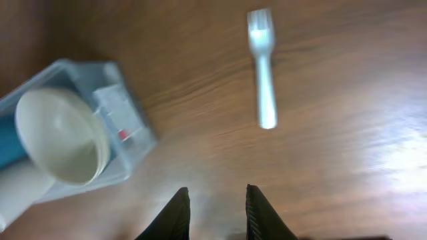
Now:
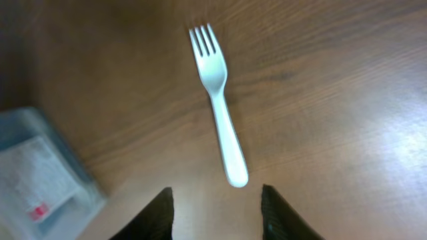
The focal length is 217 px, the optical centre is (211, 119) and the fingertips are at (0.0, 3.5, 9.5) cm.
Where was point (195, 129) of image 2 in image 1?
[241, 85]
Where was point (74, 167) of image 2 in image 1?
[138, 112]
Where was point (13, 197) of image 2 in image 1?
[109, 120]
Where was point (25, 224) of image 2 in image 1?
[116, 140]
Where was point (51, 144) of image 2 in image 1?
[125, 91]
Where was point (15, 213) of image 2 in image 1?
[111, 131]
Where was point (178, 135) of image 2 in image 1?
[226, 89]
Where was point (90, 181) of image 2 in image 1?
[147, 126]
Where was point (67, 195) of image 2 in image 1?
[136, 131]
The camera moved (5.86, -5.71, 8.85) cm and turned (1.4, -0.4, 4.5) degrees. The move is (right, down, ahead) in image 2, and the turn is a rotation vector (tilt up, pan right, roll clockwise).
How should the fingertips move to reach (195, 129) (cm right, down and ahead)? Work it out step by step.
In image 1: (241, 85)
Lens distortion: small
Corrected for the turn = (241, 85) rotated by (-1.4, 0.4, -4.5) degrees = (240, 88)
Shift in x = 240 − 195 = 45 px
Pixels from centre = 240 − 211 = 29 px
Depth = (focal length × move right − pixels from centre × move ahead) / shift = (217 × 5.86 − 29 × 8.85) / 45 = (1271.62 − 256.65) / 45 = 1014.97 / 45 = 22.6 cm
Right of the camera = (x − centre x) × depth / focal length = (195 − 211) × 22.6 / 217 = -1.7 cm
Down from the camera = (y − centre y) × depth / focal length = (129 − 119) × 22.6 / 217 = 1.0 cm
From the fingertips = (right, down, depth) − fingertips = (-1.7, 1.0, 22.6) − (0.0, 3.5, 9.5) = (-1.7, -2.5, 13.1) cm
Between the fingers? no
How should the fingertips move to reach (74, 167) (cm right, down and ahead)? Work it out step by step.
In image 1: (138, 112)
Lens distortion: small
Corrected for the turn = (138, 112) rotated by (-1.4, 0.4, -4.5) degrees = (140, 123)
Shift in x = 140 − 74 = 66 px
Pixels from centre = 140 − 211 = -71 px
Depth = (focal length × move right − pixels from centre × move ahead) / shift = (217 × 5.86 − (-71) × 8.85) / 66 = (1271.62 − (-628.35)) / 66 = 1899.97 / 66 = 28.8 cm
Right of the camera ≈ -18.4 cm
Down from the camera ≈ 6.5 cm
From the fingertips = (right, down, depth) − fingertips = (-18.4, 6.5, 28.8) − (0.0, 3.5, 9.5) = (-18.4, 3.0, 19.3) cm
Between the fingers? no
